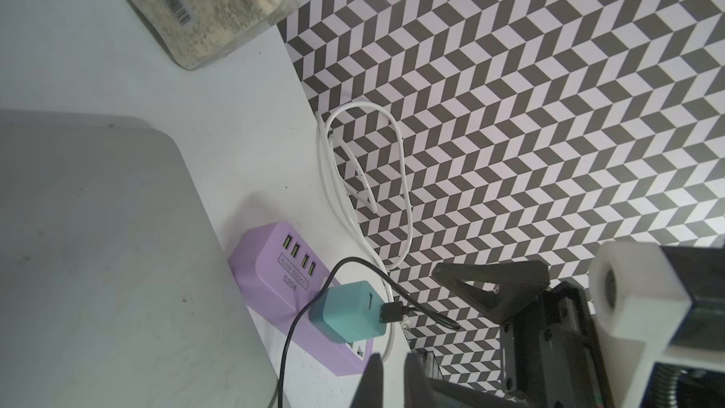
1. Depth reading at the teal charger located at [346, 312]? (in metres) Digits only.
0.195
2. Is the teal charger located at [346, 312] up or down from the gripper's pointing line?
down
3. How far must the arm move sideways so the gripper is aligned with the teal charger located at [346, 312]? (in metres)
left by 0.021
